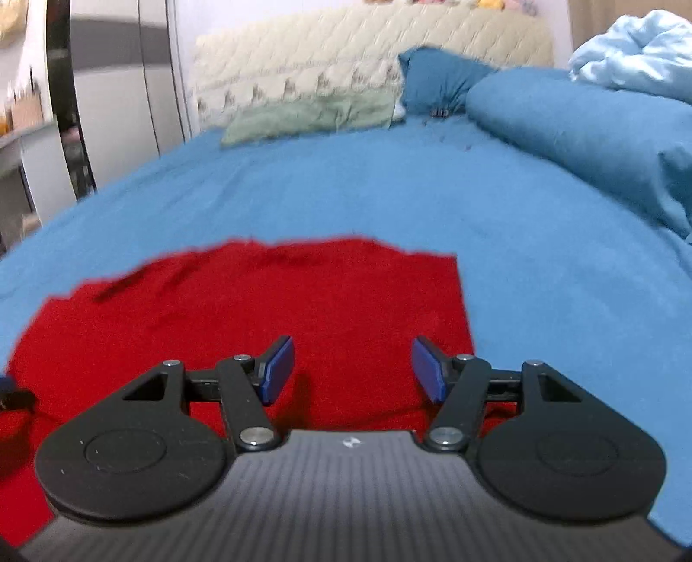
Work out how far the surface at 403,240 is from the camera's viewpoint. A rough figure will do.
29 cm.
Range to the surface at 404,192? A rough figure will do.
42 cm.
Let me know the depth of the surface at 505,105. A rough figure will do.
61 cm.
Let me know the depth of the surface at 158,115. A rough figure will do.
129 cm.
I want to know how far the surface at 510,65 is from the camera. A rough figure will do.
110 cm.
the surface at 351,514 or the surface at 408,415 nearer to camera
The surface at 351,514.
